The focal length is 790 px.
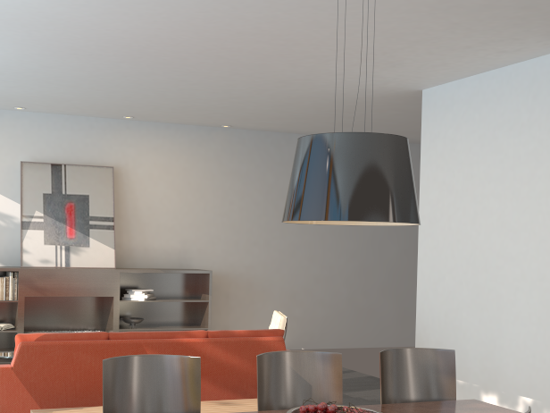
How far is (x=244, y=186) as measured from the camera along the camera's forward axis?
37.0 feet

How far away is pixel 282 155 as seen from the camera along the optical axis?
38.0 feet

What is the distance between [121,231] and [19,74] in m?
3.20

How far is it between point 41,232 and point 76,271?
71 centimetres

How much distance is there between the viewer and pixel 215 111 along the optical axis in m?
9.83

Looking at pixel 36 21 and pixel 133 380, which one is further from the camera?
pixel 36 21

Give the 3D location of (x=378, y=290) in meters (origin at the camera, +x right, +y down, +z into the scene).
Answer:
(1.56, 1.28, 12.21)

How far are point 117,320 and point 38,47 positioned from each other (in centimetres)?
410

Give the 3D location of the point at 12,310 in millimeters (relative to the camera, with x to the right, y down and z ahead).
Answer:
(-3306, 1304, 9673)

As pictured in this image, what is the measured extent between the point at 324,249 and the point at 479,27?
20.1 ft

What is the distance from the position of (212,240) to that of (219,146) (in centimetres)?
133

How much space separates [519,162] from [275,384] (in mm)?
3984

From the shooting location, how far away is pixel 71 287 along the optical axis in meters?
9.50

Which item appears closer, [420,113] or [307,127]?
[420,113]

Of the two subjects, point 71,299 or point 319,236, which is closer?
point 71,299

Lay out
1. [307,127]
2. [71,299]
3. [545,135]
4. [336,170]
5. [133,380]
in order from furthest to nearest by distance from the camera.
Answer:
[307,127]
[71,299]
[545,135]
[133,380]
[336,170]

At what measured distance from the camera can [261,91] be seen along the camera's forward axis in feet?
28.1

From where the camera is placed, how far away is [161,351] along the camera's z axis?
5.66 metres

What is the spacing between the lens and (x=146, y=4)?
5.50 metres

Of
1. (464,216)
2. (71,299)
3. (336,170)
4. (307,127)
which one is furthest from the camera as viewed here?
(307,127)

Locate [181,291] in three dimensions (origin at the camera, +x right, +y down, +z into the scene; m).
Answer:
(-1.27, 1.16, 10.67)

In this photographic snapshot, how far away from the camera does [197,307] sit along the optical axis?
419 inches

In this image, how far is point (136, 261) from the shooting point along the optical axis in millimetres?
10560
